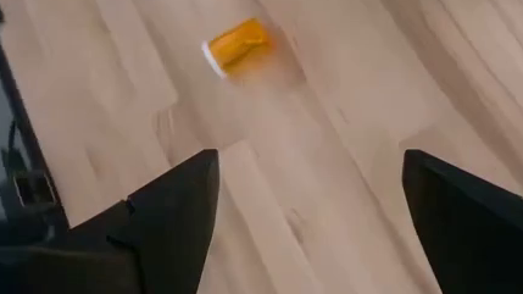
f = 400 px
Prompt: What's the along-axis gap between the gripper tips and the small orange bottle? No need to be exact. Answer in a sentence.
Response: Looking down the gripper's axis, the fingertips are behind the small orange bottle by 0.32 metres.

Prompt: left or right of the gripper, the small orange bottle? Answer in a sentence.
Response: To grasp the small orange bottle, the jaws have to slide left.

